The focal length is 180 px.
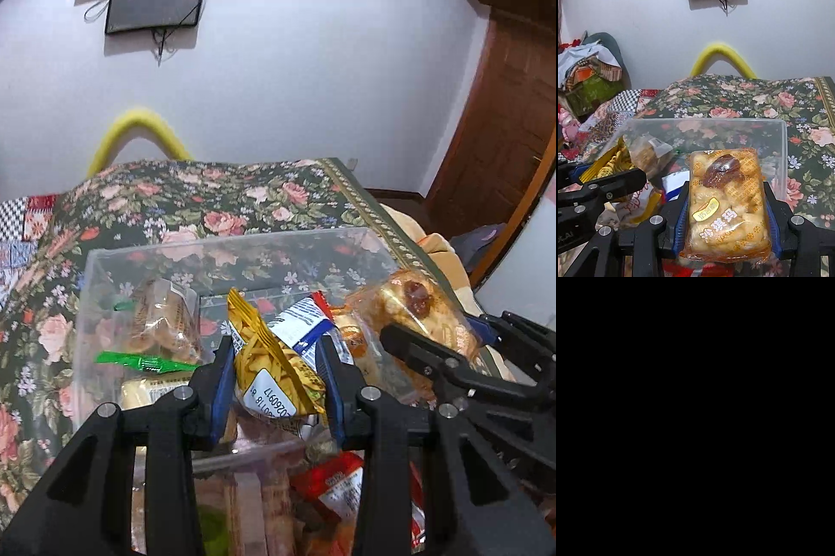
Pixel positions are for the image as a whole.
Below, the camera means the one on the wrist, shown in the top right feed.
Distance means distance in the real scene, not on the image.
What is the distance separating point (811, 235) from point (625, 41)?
5.723 ft

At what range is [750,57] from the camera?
117.9cm

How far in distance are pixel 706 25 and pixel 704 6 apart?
159 mm

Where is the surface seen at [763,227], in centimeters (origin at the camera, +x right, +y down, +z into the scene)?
(3.2, 4.4, 7.4)

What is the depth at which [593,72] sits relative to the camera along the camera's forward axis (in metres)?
1.256

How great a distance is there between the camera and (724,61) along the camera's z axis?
1.254 metres

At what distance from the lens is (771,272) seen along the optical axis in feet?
0.434

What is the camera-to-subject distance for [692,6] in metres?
1.029

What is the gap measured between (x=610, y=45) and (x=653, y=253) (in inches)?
67.08

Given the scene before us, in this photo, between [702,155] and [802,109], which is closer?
[702,155]

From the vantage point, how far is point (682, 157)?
29.7 centimetres

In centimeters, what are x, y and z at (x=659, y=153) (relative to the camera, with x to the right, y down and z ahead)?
(-5.6, 2.2, 26.1)

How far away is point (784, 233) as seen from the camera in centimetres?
6.1

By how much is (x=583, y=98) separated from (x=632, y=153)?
56.79 inches

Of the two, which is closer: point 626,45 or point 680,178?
point 680,178

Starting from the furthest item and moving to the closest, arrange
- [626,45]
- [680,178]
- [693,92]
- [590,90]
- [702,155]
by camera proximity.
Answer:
[626,45] > [590,90] > [693,92] > [680,178] > [702,155]

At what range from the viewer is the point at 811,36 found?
2.956ft
